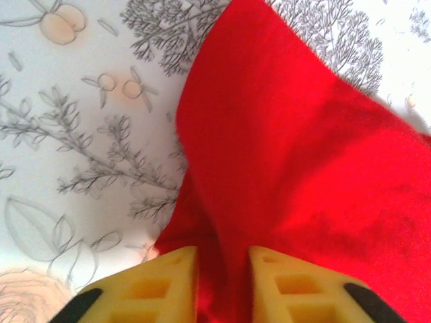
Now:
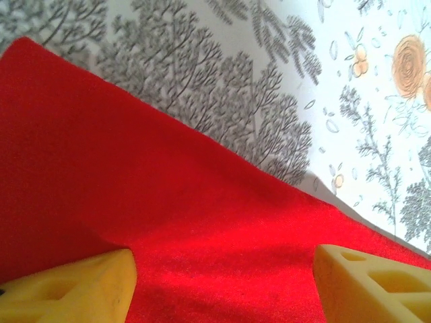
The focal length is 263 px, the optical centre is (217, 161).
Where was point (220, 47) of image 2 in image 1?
out of view
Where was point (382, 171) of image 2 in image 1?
out of view
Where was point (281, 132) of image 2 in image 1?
[356, 44]
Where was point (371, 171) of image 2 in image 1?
out of view
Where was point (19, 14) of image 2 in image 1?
out of view
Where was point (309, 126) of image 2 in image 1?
[380, 42]
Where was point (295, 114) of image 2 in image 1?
[367, 30]
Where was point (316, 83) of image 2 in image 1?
[386, 3]
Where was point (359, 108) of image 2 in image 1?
[430, 29]
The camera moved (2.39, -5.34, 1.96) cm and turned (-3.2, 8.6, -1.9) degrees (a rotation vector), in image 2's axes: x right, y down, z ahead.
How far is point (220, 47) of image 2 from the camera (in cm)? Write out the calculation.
Same point in image 1: out of view, so can't triangulate
Depth ≈ 10.2 cm
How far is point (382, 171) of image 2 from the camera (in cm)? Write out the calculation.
Same point in image 1: out of view, so can't triangulate
Depth ≈ 16.9 cm
